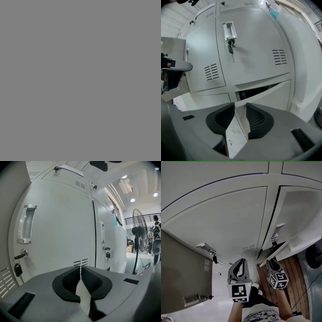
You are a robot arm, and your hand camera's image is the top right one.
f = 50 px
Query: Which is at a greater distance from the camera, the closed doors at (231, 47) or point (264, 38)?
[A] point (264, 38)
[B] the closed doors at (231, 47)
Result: A
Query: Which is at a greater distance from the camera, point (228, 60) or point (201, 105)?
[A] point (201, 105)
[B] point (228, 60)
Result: A
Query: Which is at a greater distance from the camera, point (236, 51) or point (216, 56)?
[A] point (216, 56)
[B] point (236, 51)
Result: A
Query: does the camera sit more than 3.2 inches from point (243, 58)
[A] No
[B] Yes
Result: B
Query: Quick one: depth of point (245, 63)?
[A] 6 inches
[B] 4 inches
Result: A
